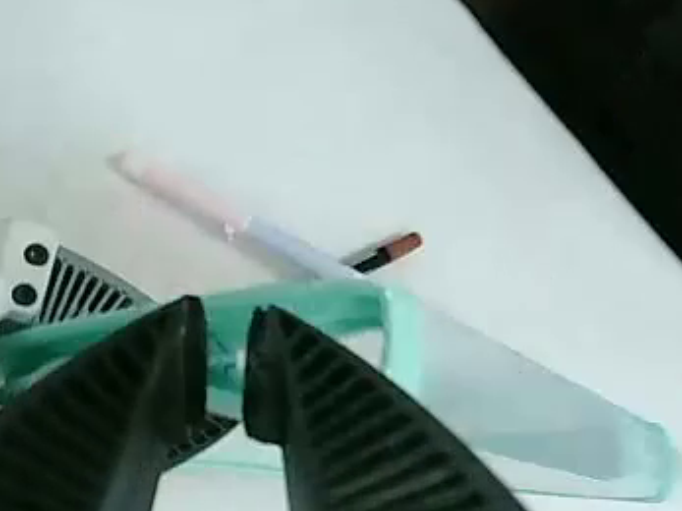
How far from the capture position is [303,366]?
0.12 m

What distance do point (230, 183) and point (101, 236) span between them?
8.0 cm

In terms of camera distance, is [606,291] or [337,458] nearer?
[337,458]

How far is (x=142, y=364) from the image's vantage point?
0.12 metres

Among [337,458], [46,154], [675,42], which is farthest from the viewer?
[675,42]

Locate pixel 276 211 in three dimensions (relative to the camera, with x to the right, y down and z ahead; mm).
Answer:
(-34, -23, 468)

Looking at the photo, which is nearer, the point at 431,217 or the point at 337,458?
the point at 337,458

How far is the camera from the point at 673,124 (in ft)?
2.51

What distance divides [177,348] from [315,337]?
1.9 cm

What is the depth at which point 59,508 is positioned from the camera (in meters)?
0.09

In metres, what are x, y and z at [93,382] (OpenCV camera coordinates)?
(-0.031, 0.016, 0.111)

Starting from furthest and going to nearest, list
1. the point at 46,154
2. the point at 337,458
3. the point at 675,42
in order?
1. the point at 675,42
2. the point at 46,154
3. the point at 337,458

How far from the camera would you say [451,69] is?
56.5cm

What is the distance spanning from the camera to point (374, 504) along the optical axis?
3.74 inches

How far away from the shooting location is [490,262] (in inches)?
20.07

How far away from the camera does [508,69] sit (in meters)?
0.59

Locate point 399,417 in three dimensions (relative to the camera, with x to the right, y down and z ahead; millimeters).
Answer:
(7, 19, 110)

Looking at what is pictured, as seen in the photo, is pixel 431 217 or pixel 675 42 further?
pixel 675 42

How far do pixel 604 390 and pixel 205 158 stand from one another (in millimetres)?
240

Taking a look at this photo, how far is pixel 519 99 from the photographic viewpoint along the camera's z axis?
0.58 m

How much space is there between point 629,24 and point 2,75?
54.1 cm

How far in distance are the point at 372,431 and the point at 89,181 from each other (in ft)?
1.14
